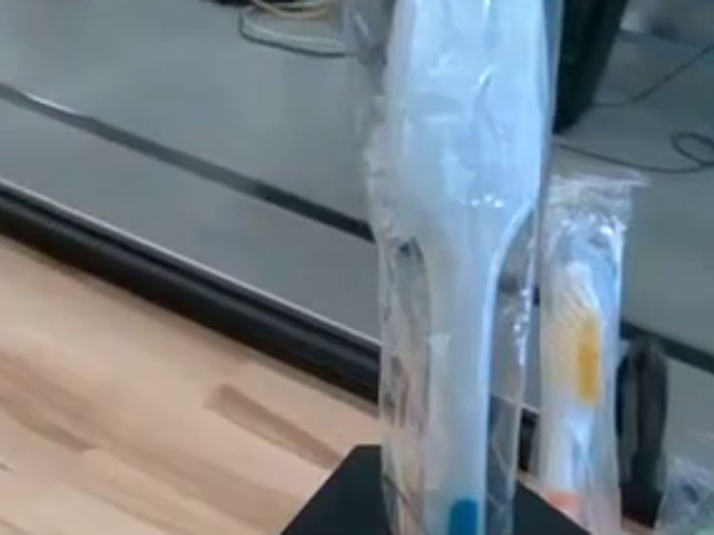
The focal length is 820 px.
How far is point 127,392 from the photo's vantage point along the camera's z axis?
1.247 feet

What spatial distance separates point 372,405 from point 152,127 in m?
2.238

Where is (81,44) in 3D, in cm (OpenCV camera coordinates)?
(-96.3, -77.4, 291.8)

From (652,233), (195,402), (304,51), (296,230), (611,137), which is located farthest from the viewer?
(304,51)

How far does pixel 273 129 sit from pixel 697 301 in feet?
4.355

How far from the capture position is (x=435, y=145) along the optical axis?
0.231ft

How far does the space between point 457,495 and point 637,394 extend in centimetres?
33.3

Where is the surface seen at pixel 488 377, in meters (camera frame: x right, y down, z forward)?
(0.011, 0.009, 0.069)

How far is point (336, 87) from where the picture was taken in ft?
9.557

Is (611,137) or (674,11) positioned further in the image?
(674,11)

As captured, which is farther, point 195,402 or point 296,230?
point 296,230

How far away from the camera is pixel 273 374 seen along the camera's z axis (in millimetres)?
406

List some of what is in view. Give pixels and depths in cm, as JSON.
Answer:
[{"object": "plastic-wrapped white-and-blue toothbrush", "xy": [452, 188], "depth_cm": 7.0}]

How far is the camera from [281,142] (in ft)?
8.304

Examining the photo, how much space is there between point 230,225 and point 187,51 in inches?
44.74

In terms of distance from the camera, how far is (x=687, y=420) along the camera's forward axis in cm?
170.5

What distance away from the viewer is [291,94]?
2828mm

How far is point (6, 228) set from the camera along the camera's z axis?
0.462 meters
